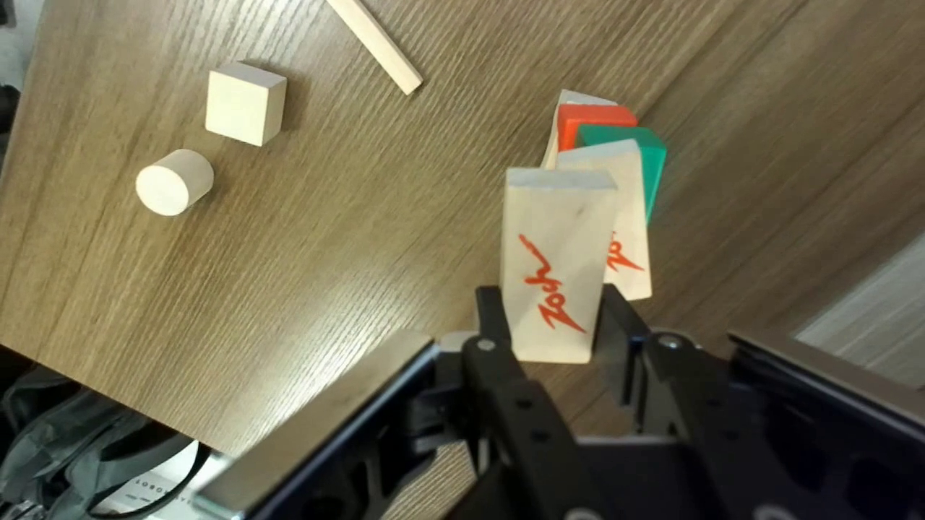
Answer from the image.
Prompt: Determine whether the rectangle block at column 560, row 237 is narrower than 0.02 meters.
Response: Nope

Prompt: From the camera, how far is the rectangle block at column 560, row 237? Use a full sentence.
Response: Seen from the camera, the rectangle block at column 560, row 237 lies at a depth of 5.9 inches.

